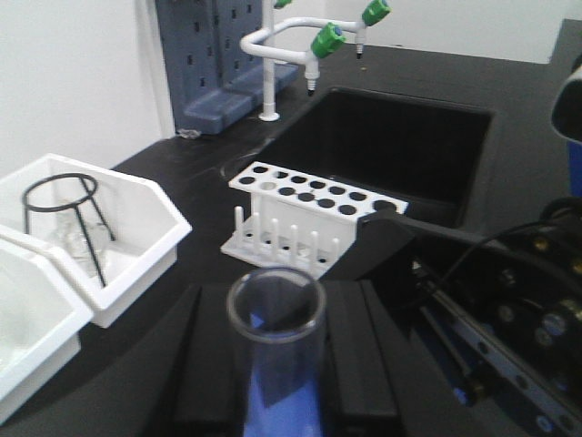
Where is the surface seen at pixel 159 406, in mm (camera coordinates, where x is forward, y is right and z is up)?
(70, -19, -32)

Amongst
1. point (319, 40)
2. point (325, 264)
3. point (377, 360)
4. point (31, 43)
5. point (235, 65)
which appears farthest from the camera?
point (235, 65)

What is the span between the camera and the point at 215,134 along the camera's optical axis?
0.93 meters

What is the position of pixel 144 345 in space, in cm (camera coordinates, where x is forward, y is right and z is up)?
(8.8, -2.7, -2.9)

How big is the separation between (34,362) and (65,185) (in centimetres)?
25.0

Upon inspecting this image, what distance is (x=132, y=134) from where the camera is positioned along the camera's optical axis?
33.90 inches

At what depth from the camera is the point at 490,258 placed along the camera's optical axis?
0.20 meters

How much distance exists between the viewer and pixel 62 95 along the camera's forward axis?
0.71m

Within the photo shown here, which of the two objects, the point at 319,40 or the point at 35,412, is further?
the point at 319,40

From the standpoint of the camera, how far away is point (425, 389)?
7.9cm

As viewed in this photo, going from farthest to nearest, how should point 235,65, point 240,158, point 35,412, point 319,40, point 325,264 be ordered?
1. point 235,65
2. point 240,158
3. point 319,40
4. point 325,264
5. point 35,412

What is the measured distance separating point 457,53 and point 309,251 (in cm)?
110.6

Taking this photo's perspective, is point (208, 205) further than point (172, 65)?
No

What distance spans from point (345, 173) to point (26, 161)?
698mm

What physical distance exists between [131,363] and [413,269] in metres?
0.16

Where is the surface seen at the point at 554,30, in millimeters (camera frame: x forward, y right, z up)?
(1254, 762, 471)

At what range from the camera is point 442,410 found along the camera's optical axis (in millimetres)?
74

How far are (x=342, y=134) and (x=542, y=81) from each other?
1.834ft

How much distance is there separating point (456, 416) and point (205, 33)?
962mm

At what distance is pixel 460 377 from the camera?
195mm

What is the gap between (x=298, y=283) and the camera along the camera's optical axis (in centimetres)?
10.1

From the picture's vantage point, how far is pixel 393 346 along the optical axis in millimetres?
92

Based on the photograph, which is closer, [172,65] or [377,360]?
[377,360]
